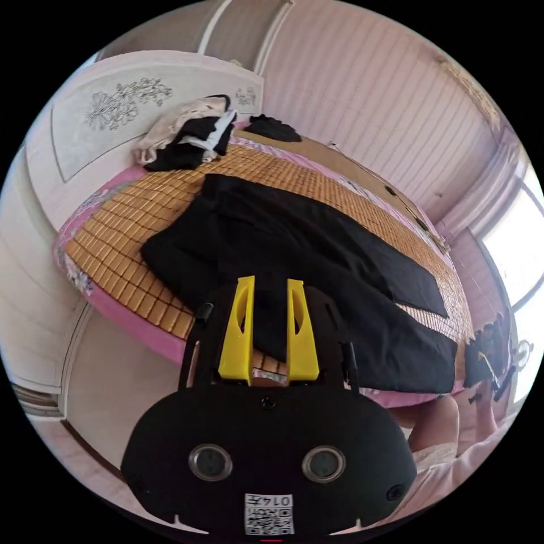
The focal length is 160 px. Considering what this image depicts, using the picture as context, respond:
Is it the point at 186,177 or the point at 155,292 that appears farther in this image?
the point at 186,177

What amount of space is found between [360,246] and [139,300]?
0.56 m

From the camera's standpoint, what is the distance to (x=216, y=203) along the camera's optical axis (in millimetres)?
369

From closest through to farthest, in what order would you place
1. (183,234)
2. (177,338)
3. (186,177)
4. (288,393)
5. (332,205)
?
(288,393) → (177,338) → (183,234) → (186,177) → (332,205)

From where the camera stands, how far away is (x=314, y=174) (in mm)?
705

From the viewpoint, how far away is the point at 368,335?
0.30 metres

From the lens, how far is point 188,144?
16.24 inches

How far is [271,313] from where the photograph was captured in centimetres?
26.8

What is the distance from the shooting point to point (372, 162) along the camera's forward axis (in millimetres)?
1416

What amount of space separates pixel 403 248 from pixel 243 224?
0.77m

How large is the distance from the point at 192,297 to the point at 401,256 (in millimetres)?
779

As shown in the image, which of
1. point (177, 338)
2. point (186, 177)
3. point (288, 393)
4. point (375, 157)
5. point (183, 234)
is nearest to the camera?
point (288, 393)

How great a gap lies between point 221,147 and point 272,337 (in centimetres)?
66.8

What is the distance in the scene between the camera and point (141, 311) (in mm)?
220

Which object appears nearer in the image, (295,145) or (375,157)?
(295,145)

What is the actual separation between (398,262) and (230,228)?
2.080 ft

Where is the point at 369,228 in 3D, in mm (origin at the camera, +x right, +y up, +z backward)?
(410, 207, -587)

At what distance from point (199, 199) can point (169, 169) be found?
0.28 metres

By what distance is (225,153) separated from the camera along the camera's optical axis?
1.630ft

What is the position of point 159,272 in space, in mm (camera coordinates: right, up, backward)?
(-213, 9, -254)

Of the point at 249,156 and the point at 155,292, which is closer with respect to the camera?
the point at 155,292

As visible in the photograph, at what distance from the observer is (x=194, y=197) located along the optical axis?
0.39 metres

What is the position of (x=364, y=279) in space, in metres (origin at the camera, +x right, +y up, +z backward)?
(0.241, -0.006, -0.380)
